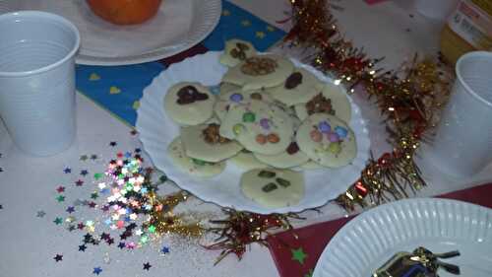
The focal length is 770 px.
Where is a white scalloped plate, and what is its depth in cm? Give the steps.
Pixel: (230, 176)
Edges: (138, 109), (346, 186)
Apparent size = √((346 − 138)² + (186 − 109)²) = 222 px
Actual size ≈ 20.4 cm
Depth = focal length × actual size ÷ apparent size = 770 × 20.4 ÷ 222 = 70.8 cm
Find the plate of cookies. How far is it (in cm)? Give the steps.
Pixel: (254, 130)
Edges: (140, 106), (368, 156)
Apparent size = √((368 − 140)² + (156 − 106)²) = 233 px
Actual size ≈ 21.6 cm
Depth = focal length × actual size ÷ apparent size = 770 × 21.6 ÷ 233 = 71.4 cm
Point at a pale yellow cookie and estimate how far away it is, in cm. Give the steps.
Pixel: (260, 72)
Edges: (222, 79), (293, 66)
Apparent size = √((293 − 222)² + (79 − 66)²) = 72 px
Actual size ≈ 7.1 cm
Depth = focal length × actual size ÷ apparent size = 770 × 7.1 ÷ 72 = 75.9 cm
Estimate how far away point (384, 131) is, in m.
0.791
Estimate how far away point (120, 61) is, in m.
0.782
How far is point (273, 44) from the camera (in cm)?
86.1
